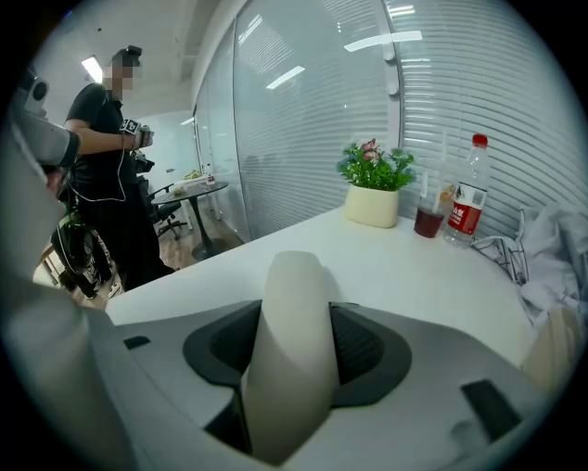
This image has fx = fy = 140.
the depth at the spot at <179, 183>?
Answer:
Roughly 176.3 cm
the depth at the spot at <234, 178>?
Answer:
Roughly 120.1 cm
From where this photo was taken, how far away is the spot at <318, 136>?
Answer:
Roughly 44.5 cm
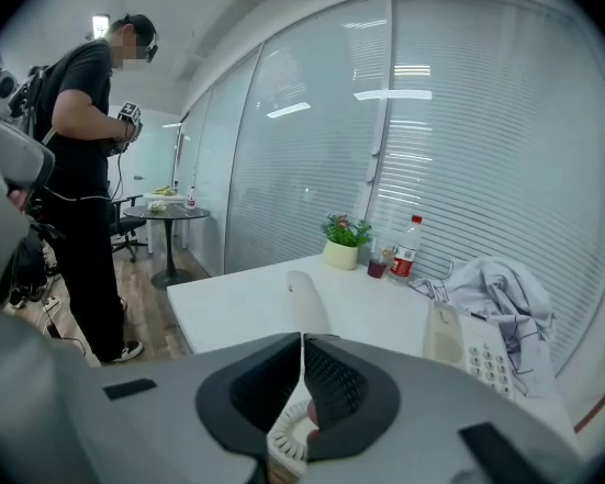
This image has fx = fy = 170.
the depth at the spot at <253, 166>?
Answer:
Roughly 105.0 cm
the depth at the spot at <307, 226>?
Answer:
Roughly 80.3 cm
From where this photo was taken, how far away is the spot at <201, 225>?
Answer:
Roughly 174.9 cm
